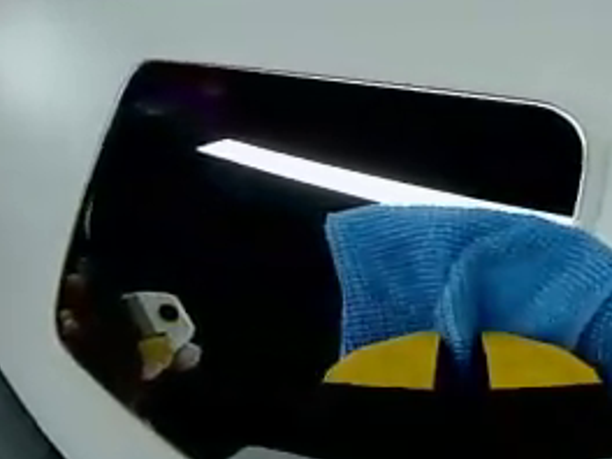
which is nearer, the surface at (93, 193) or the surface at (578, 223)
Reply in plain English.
the surface at (578, 223)

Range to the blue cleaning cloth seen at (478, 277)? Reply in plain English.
Roughly 0.115 m.

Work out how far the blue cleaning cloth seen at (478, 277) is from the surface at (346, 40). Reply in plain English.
Around 0.113 m.

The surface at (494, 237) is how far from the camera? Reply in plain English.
Approximately 0.115 m.

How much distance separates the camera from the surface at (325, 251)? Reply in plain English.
Its depth is about 0.165 m.

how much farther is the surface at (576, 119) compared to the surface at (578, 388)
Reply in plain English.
About 0.049 m.

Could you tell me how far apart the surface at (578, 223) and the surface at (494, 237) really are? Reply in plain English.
About 0.031 m.

